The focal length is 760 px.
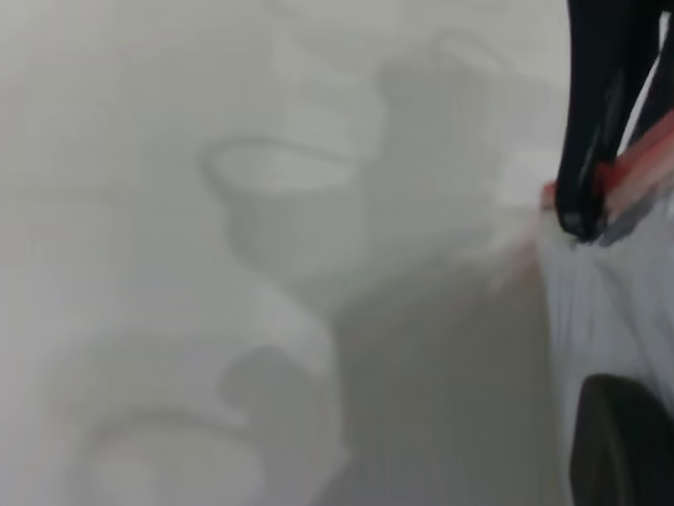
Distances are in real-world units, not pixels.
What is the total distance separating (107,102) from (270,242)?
93mm

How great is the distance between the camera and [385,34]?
1.327 feet

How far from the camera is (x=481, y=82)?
0.393 metres

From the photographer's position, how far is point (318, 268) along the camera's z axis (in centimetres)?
30.2

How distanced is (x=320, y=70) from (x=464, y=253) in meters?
0.121

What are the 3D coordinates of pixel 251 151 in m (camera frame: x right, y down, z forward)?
(-0.037, -0.044, 0.332)

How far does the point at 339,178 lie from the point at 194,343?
108 mm

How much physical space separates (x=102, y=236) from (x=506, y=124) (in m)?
0.203

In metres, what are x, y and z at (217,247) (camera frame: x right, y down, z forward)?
(-0.046, -0.002, 0.294)

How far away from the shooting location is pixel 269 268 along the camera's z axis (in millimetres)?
295

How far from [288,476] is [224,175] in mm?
133

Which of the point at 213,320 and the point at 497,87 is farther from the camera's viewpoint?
the point at 497,87

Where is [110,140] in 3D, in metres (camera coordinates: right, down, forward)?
(-0.091, -0.046, 0.312)

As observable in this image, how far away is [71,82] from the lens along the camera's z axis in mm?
326

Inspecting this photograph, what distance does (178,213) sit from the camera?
0.299m

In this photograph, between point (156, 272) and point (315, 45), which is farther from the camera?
point (315, 45)

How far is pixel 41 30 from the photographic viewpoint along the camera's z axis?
0.343m

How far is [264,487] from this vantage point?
237 mm

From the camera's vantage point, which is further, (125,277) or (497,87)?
(497,87)

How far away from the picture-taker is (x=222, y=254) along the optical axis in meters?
0.292
